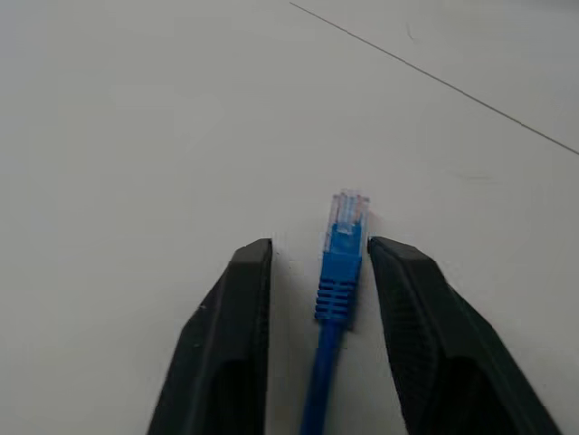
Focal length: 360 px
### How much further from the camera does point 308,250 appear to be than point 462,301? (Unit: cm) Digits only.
3.9

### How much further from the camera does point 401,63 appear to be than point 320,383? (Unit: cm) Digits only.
9.1

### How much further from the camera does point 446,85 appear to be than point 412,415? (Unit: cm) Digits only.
9.8

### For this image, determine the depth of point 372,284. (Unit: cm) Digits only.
10.2

